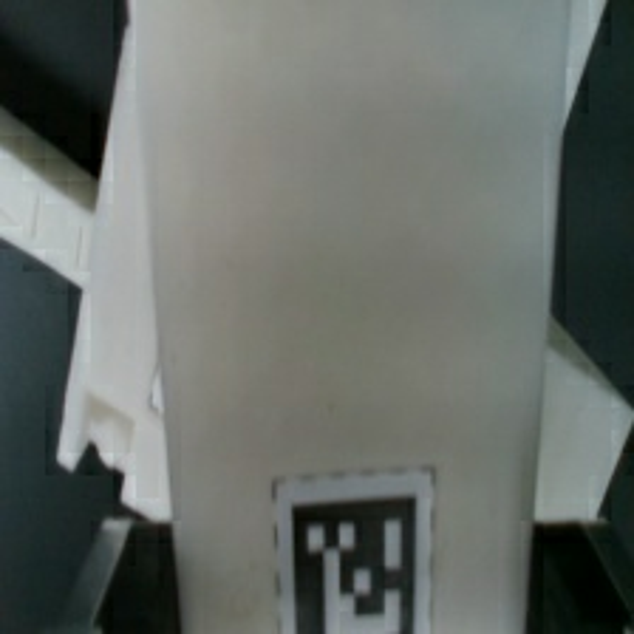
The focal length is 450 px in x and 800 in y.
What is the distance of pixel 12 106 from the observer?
0.220 metres

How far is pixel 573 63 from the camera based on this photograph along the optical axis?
0.192m

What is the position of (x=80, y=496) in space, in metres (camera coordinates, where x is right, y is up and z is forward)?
(-0.139, -0.060, 0.258)

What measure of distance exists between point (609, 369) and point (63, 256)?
0.280 meters

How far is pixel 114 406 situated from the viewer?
103 mm

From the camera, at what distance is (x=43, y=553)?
0.263 meters

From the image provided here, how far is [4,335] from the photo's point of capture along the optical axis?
0.240 meters

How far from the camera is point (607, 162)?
228 mm

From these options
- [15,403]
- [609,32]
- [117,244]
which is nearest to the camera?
[117,244]

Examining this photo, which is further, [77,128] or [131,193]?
[77,128]

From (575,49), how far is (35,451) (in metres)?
0.296

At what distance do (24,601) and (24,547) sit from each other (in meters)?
0.021

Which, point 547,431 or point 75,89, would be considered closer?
point 547,431

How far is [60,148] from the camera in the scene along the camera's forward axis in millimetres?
224

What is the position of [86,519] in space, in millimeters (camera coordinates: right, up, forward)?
(-137, -68, 261)

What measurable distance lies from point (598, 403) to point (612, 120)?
159mm

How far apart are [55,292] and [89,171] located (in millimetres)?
42

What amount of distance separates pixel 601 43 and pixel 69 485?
0.312 metres

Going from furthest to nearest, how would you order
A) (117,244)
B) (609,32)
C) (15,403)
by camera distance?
(15,403), (609,32), (117,244)

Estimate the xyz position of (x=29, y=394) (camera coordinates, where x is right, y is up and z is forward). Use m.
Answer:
(-0.161, -0.026, 0.247)

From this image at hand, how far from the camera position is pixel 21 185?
19.8 centimetres

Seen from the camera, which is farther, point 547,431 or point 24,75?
point 24,75

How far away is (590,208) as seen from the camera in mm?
231
